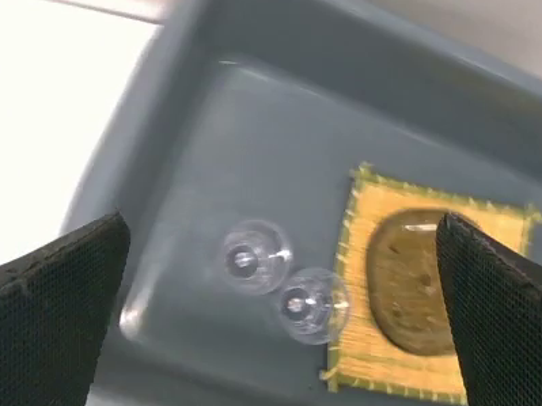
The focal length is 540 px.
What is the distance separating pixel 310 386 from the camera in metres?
0.521

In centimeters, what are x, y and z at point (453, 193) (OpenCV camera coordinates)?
(20.4, -1.1, 58.8)

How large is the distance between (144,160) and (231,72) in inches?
6.99

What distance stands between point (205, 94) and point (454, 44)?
25.1 cm

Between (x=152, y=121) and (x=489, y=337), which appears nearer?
(x=489, y=337)

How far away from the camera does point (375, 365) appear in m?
0.527

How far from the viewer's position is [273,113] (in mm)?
565

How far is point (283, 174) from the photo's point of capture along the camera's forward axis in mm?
555

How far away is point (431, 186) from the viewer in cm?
58.4

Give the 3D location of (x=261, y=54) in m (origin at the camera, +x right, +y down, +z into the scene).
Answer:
(-0.010, -0.156, 0.552)

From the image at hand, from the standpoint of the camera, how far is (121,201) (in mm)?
402

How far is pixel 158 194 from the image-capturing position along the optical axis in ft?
1.723

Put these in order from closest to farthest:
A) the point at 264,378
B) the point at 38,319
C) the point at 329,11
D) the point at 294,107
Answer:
1. the point at 38,319
2. the point at 329,11
3. the point at 264,378
4. the point at 294,107

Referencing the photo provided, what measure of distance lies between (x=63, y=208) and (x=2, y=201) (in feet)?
0.177

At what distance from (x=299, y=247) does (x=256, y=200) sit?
0.065 m

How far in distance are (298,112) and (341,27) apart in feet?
0.398

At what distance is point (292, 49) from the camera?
0.525 metres

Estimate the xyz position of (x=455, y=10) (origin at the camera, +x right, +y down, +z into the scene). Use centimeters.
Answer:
(16.9, -17.7, 46.7)

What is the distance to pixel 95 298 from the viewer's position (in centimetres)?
12.8

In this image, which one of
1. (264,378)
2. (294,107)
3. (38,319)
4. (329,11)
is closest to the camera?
(38,319)

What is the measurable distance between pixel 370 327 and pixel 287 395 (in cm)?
10.2

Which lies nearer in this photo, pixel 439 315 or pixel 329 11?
pixel 329 11
